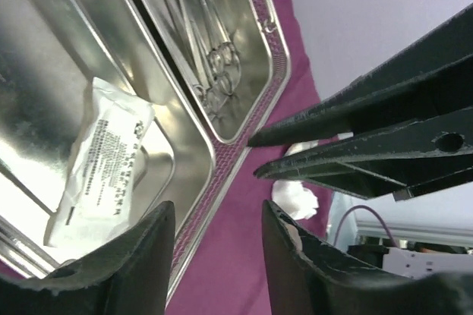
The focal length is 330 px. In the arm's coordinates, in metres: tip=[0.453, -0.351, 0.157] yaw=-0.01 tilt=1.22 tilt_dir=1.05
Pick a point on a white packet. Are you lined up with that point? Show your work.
White packet: at (89, 220)
Where the gripper would land if lowered vertically: (72, 201)
Error right in the picture ≈ 0.013 m
Error up in the picture ≈ -0.014 m
Picture right, in the arm's axes = (cos(yaw), sin(yaw)) = (cos(-0.01), sin(-0.01)) = (1.000, -0.010)
Picture up, in the arm's axes = (-sin(yaw), cos(yaw)) = (0.010, 1.000)
Move = error right · picture right + error up · picture up = 0.013 · (1.000, -0.010) + (-0.014) · (0.010, 1.000) = (0.013, -0.014) m
New position = tip + move = (0.453, -0.351) + (0.013, -0.014) = (0.466, -0.365) m
Length of the move = √(0.013² + (-0.014)²) = 0.019 m
Lined up (within 0.02 m)? 0.019 < 0.02, so yes
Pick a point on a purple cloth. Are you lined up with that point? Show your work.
Purple cloth: at (219, 313)
Where the gripper would land if lowered vertically: (72, 201)
Error right in the picture ≈ 0.197 m
Error up in the picture ≈ -0.140 m
Picture right, in the arm's axes = (cos(yaw), sin(yaw)) = (cos(-0.01), sin(-0.01)) = (1.000, -0.010)
Picture up, in the arm's axes = (-sin(yaw), cos(yaw)) = (0.010, 1.000)
Move = error right · picture right + error up · picture up = 0.197 · (1.000, -0.010) + (-0.140) · (0.010, 1.000) = (0.196, -0.142) m
New position = tip + move = (0.453, -0.351) + (0.196, -0.142) = (0.649, -0.493) m
Length of the move = √(0.196² + (-0.142)²) = 0.242 m
Lined up (within 0.02 m)? 0.242 ≥ 0.02, so no
